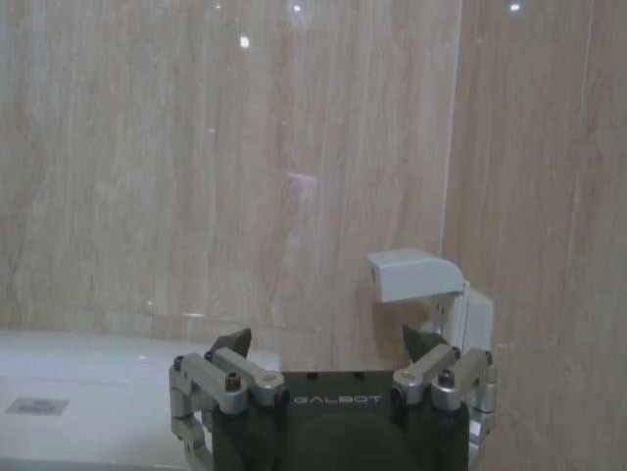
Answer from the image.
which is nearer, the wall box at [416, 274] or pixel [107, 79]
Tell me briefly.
The wall box at [416, 274] is in front.
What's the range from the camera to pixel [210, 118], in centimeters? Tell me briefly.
Depth: 50.7 cm.
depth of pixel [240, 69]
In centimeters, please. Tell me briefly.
51.3 cm from the camera.
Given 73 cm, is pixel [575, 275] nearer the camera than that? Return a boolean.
true
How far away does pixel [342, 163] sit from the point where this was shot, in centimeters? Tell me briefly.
Depth: 52.2 cm.
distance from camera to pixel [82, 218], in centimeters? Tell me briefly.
That's 48.8 cm.
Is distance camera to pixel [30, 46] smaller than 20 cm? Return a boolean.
false
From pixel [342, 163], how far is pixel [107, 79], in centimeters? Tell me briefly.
Looks like 38.4 cm.
